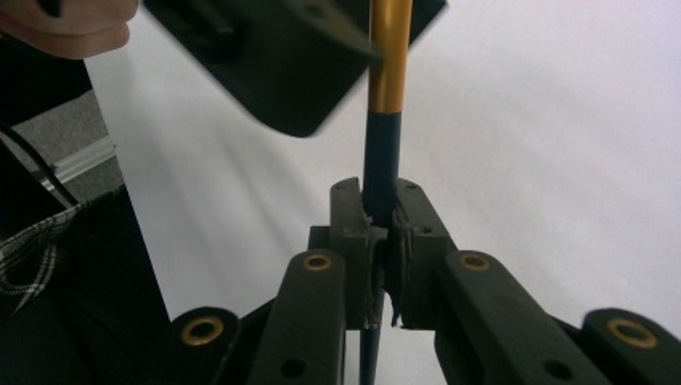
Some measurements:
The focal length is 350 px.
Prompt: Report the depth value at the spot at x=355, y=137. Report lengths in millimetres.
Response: 232 mm.

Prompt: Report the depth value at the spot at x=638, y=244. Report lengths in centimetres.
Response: 17.7 cm.

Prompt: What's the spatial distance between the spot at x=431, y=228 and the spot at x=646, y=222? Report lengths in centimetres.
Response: 17.5 cm.

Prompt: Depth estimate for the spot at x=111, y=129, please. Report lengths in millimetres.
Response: 262 mm.

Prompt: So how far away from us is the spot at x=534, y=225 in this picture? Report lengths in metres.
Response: 0.189 m.

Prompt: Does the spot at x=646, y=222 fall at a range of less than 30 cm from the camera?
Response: Yep.

